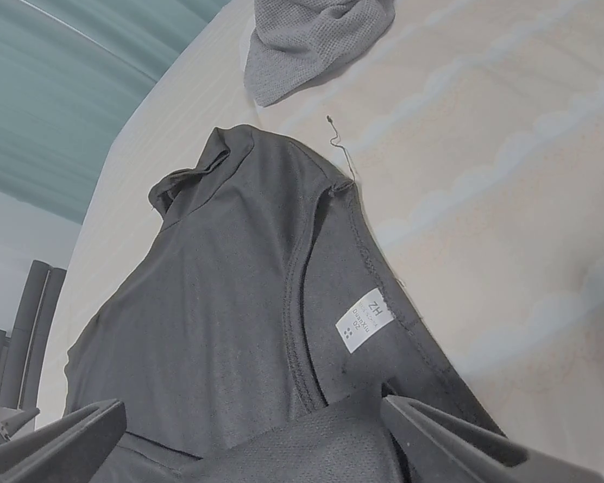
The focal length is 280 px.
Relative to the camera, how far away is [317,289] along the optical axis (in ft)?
0.565

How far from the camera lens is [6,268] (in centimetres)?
145.1

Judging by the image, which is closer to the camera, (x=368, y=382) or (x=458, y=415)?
(x=458, y=415)

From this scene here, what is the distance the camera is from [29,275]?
1.557 m

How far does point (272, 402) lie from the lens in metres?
0.154

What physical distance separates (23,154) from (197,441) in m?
2.383

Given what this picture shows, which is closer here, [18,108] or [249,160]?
[249,160]

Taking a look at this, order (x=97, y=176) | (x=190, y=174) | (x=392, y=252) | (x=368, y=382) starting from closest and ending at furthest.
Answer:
(x=368, y=382)
(x=392, y=252)
(x=190, y=174)
(x=97, y=176)

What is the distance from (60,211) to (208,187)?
261.5cm

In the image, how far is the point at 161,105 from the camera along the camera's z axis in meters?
0.736

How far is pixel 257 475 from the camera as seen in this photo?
0.389ft

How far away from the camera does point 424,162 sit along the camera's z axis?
16.7 cm

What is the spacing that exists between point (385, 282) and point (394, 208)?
0.151ft

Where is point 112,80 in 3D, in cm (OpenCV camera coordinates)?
(-100.1, -92.8, 122.5)

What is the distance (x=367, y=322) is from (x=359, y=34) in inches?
9.44

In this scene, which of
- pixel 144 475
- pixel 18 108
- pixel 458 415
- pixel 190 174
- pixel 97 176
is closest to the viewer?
pixel 458 415

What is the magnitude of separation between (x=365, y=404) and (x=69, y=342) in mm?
697

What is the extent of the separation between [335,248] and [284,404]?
0.324 ft

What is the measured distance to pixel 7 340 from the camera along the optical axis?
1252 millimetres

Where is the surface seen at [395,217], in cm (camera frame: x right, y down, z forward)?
(5.5, -1.4, 16.5)

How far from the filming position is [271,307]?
0.603ft

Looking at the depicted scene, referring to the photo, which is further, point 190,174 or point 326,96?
point 190,174

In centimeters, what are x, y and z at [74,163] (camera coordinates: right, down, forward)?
(-161.8, -60.9, 159.6)
